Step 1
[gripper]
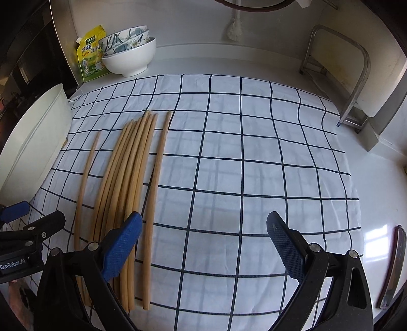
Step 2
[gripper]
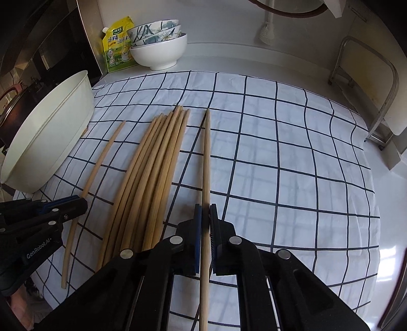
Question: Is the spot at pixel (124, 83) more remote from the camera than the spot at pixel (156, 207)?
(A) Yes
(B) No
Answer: (A)

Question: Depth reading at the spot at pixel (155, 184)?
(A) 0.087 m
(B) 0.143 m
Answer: (B)

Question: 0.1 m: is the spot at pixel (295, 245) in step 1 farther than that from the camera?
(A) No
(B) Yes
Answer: (A)

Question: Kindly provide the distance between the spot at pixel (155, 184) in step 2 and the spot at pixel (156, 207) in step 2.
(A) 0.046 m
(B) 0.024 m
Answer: (B)

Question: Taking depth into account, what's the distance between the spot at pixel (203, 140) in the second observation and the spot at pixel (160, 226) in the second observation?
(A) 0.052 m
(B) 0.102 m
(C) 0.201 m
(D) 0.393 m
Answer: (B)

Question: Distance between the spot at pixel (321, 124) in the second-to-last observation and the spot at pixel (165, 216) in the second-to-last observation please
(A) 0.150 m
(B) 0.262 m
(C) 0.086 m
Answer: (B)

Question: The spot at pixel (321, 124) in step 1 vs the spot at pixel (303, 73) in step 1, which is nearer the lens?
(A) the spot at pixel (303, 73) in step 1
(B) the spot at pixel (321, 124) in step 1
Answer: (B)

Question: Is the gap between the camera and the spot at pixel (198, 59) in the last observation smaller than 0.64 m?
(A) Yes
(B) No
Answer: (A)

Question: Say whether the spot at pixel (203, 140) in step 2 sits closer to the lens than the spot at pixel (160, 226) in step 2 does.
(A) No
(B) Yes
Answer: (A)

